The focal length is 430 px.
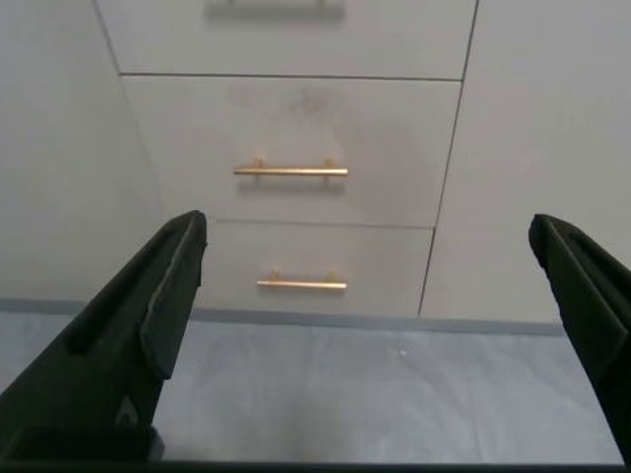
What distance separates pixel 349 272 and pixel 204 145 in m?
0.29

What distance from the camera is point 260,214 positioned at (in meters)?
0.63

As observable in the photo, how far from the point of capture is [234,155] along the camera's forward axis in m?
0.57

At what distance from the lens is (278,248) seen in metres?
0.68

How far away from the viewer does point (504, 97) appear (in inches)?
18.95

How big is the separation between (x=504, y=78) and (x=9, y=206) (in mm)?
728

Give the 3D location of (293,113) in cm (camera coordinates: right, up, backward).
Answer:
(-2.5, 14.8, -52.2)

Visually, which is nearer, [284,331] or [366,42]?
[366,42]

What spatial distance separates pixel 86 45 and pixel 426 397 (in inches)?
28.64

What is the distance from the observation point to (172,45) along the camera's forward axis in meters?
0.49

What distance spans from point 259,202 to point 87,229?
0.973 ft

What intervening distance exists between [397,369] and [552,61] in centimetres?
57.0

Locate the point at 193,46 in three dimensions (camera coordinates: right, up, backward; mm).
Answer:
(-133, 210, -484)

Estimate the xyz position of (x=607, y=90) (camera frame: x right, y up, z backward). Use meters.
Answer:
(0.328, 0.165, -0.461)

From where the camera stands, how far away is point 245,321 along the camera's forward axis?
89.6cm

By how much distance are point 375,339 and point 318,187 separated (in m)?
0.39

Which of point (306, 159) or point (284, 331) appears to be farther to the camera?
point (284, 331)

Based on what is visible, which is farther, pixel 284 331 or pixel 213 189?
pixel 284 331

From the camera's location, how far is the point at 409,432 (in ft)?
2.34

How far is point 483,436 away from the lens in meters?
0.70

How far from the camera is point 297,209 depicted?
2.032 ft
